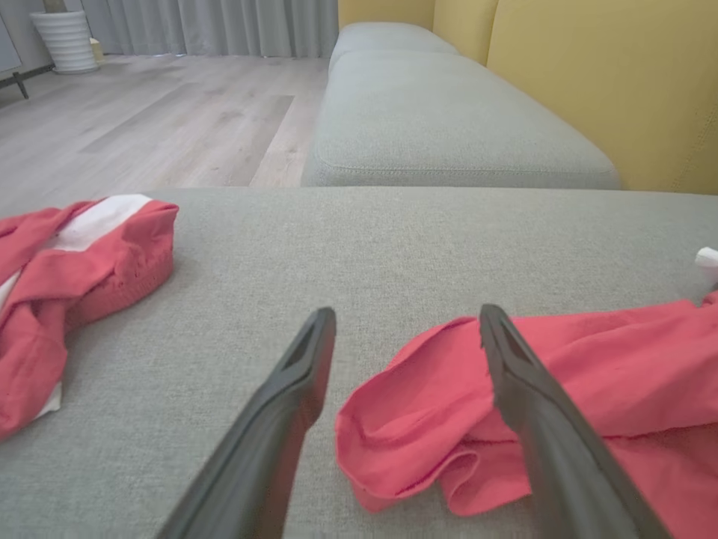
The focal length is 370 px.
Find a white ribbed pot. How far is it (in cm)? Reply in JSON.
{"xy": [61, 27], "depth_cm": 225.0}
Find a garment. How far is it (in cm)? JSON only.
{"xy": [54, 266], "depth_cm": 22.1}
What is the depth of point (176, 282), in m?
0.27
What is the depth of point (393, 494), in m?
0.16
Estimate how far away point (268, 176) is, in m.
1.27
